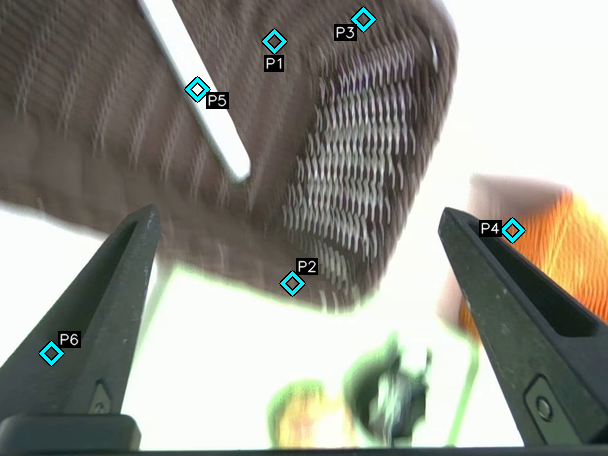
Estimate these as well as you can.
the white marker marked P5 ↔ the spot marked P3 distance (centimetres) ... 11.6
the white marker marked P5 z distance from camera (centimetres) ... 26.6
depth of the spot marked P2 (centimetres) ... 21.9
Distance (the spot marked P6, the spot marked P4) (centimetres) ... 44.4
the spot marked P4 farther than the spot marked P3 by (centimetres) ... 16.4
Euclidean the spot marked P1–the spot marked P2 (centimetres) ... 18.2
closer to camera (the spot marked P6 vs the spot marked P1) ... spot marked P6
